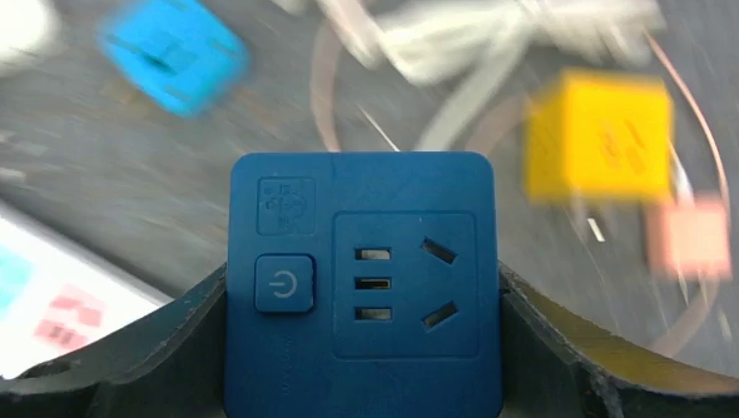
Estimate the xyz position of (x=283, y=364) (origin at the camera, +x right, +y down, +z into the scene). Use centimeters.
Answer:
(-1.8, 3.2, 11.3)

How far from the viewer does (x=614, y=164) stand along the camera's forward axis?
0.906 ft

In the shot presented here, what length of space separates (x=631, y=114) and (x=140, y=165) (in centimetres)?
26.9

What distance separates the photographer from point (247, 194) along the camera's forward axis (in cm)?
11.7

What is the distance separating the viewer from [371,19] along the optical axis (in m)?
0.324

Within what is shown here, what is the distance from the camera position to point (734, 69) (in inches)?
14.07

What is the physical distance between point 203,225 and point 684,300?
29.7cm

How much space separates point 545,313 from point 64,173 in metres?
0.288

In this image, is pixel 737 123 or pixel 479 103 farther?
pixel 737 123

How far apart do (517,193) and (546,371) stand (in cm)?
25.2

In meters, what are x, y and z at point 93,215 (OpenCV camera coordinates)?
(-0.154, 0.004, 0.301)

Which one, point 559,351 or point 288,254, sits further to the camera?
point 288,254

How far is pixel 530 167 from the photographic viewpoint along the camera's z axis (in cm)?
32.6

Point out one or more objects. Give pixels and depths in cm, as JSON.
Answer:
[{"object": "dark blue cube", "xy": [363, 292], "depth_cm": 11.4}]

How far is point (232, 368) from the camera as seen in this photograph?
113 millimetres

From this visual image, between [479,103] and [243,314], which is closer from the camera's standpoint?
[243,314]

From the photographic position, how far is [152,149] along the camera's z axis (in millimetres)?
308

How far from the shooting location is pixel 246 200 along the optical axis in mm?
117
